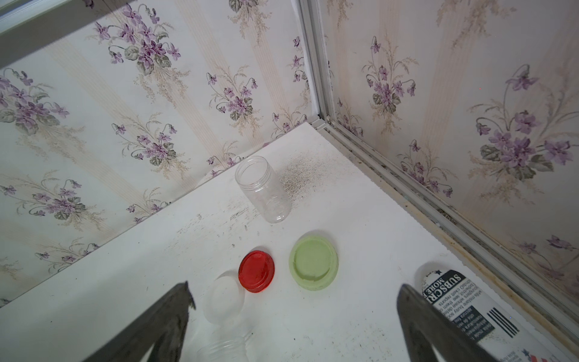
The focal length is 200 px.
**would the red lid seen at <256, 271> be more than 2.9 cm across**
yep

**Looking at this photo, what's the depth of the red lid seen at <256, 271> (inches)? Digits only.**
13.6

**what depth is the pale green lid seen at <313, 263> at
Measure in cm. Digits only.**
33.2

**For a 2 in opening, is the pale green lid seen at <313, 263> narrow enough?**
nope

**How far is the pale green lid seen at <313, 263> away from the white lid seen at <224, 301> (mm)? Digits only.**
159

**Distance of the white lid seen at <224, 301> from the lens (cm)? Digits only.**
33.7

